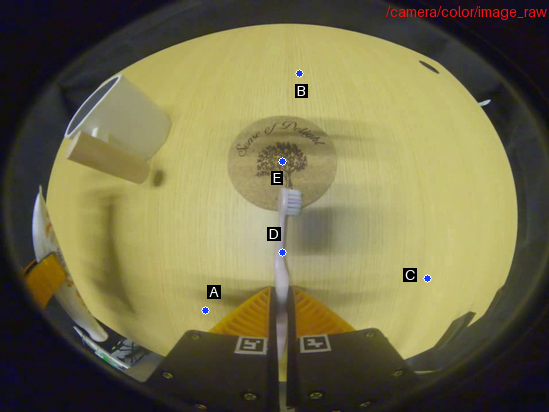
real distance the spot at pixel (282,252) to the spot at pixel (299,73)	0.24 meters
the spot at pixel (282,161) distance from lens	0.16 meters
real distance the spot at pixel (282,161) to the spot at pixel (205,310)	0.18 meters
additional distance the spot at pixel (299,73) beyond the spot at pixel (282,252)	0.03 meters
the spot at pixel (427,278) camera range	0.13 meters
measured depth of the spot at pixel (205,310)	0.15 meters
